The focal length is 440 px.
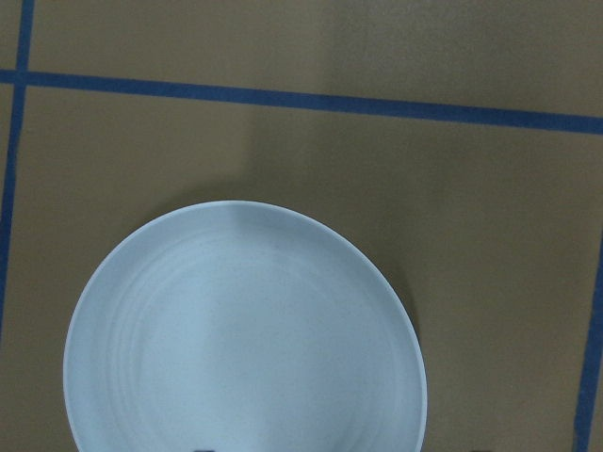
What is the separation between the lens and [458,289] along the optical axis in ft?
0.886

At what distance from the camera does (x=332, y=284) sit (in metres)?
0.270

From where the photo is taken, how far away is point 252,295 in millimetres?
282

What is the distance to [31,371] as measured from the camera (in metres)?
0.313

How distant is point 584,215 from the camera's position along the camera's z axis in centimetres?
25.9

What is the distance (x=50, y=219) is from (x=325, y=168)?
0.198 m

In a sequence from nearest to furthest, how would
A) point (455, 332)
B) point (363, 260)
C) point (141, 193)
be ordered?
1. point (363, 260)
2. point (455, 332)
3. point (141, 193)

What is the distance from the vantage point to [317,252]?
0.266 metres

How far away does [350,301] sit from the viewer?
0.268 m

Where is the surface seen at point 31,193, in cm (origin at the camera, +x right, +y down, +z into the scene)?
(-19.3, -2.2, 31.0)

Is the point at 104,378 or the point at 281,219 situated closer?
the point at 281,219

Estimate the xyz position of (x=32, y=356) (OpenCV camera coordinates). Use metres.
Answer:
(-0.194, 0.095, 0.312)

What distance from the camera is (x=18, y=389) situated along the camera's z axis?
315mm

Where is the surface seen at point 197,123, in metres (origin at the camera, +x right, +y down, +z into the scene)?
(-0.070, -0.068, 0.292)

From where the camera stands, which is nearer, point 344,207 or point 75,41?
point 344,207

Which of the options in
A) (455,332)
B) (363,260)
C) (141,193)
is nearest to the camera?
(363,260)

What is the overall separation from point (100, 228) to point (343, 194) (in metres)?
0.170

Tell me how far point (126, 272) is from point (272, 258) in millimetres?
95

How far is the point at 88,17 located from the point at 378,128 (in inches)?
8.50

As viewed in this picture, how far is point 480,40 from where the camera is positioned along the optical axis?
0.265 metres

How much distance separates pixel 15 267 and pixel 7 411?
10.6 cm

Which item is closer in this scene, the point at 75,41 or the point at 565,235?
the point at 565,235

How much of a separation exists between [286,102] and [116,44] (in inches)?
5.01
